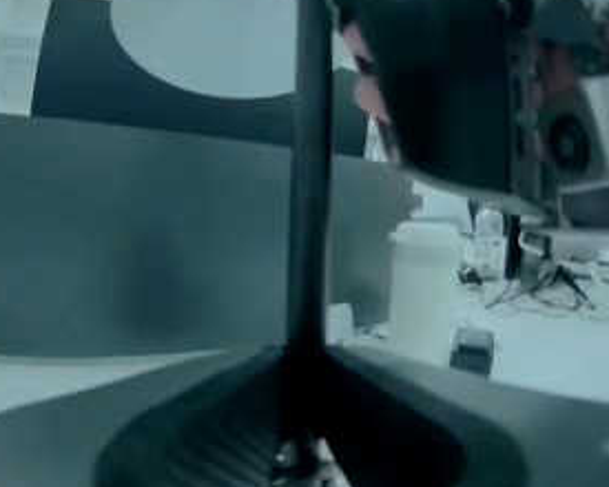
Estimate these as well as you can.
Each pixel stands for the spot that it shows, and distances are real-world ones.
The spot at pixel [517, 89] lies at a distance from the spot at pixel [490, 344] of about 35.9 centimeters.
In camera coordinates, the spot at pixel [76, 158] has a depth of 27.8 centimeters.
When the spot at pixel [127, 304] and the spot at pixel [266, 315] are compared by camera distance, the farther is the spot at pixel [266, 315].
